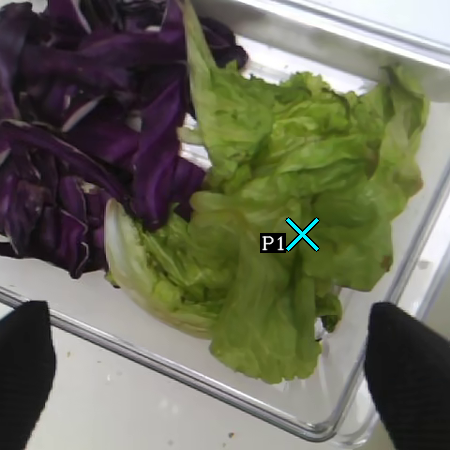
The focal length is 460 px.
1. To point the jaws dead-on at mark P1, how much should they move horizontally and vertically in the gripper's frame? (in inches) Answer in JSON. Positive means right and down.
{"right_in": 1.3, "down_in": -0.2}
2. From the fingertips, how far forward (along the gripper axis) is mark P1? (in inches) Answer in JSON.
{"answer_in": 2.1}
